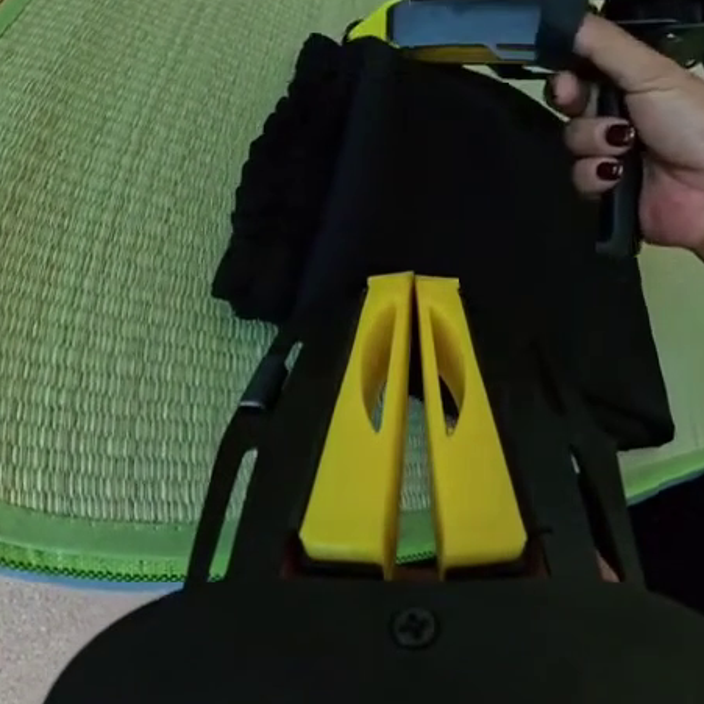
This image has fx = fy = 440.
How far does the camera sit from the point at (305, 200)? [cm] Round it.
20
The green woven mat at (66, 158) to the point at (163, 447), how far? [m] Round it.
0.14
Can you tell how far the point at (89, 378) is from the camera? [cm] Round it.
17
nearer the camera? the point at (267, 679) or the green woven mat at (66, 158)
point at (267, 679)
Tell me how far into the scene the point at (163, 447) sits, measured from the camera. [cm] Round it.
18
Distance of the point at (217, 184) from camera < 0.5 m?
Yes.
